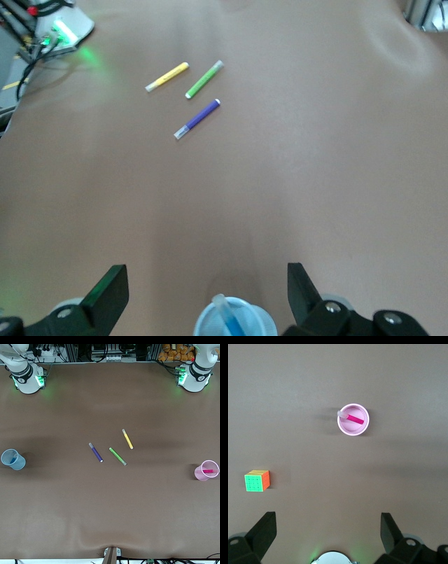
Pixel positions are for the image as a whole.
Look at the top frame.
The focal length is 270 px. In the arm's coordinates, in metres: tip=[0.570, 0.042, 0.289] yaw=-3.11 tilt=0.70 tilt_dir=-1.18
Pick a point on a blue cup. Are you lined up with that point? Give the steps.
Blue cup: at (203, 323)
Where the gripper would land, going straight down: (274, 302)
Gap right in the picture ~ -0.081 m
Gap up in the picture ~ -0.026 m
Picture right, in the arm's axes = (cos(yaw), sin(yaw)) = (cos(-3.11), sin(-3.11)) = (-1.000, -0.032)
Picture up, in the arm's axes = (-sin(yaw), cos(yaw)) = (0.032, -1.000)
Move = gap right * picture right + gap up * picture up = -0.081 * (-1.000, -0.032) + (-0.026) * (0.032, -1.000) = (0.080, 0.029) m
Goal = tip + move = (0.570, 0.042) + (0.080, 0.029) = (0.650, 0.071) m
Length of the move = sqrt(0.080**2 + 0.029**2) = 0.085 m
Lined up (within 0.02 m)? 0.085 >= 0.02, so no
